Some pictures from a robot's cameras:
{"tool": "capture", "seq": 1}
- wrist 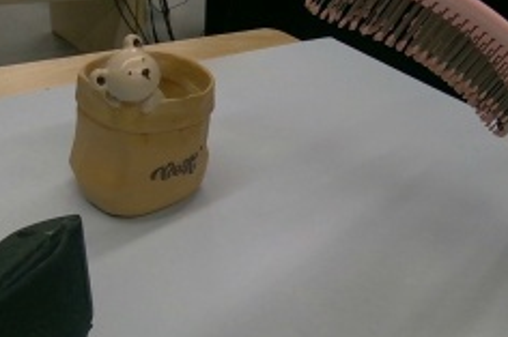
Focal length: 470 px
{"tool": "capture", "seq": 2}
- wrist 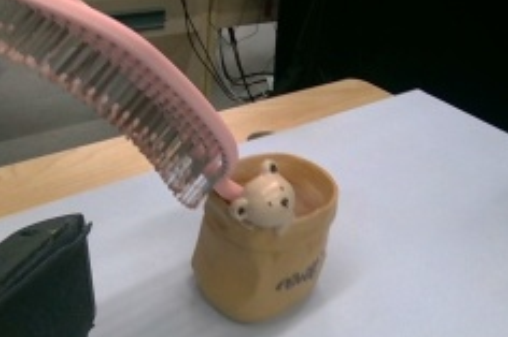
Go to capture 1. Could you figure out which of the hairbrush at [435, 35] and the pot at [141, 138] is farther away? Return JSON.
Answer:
{"value": "pot"}
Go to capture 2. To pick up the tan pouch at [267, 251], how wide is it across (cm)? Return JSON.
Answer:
{"value_cm": 7.4}
